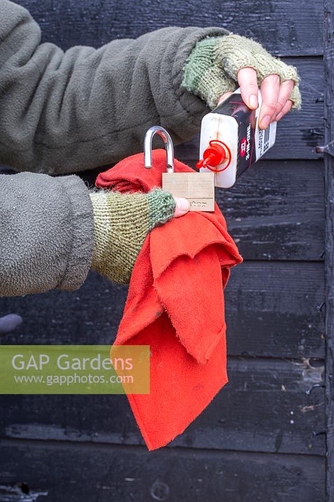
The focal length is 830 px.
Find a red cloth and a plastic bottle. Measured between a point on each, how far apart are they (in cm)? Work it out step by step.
Red cloth: pixel (176, 307), depth ≈ 69.8 cm
Plastic bottle: pixel (233, 140), depth ≈ 74.9 cm
Offset across the image ≈ 15.7 cm
Depth offset = 74.9 - 69.8 = 5.1 cm
Straight-line distance = sqrt(offset across the image^2 + depth offset^2) = sqrt(15.7^2 + 5.1^2) = 16.5 cm
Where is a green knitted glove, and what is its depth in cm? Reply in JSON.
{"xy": [226, 66], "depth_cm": 82.3}
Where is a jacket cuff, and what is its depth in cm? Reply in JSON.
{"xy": [78, 233], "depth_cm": 71.0}
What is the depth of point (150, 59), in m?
0.888
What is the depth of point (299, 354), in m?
1.038
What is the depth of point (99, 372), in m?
1.076
